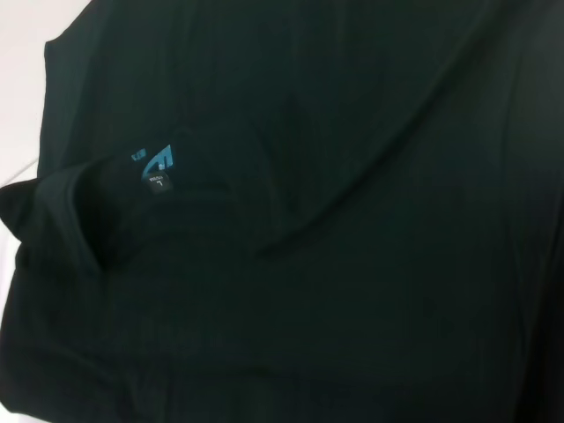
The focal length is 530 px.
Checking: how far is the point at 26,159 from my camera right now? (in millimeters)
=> The camera is 557 mm from the point at 26,159.
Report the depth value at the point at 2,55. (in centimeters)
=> Close to 69.5 cm.
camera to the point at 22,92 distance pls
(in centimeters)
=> Looks like 61.1 cm.
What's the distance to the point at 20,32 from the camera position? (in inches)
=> Its depth is about 26.0 in.
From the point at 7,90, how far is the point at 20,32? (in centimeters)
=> Around 7.5 cm, point to point.
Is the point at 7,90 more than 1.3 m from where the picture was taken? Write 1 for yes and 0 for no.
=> 0
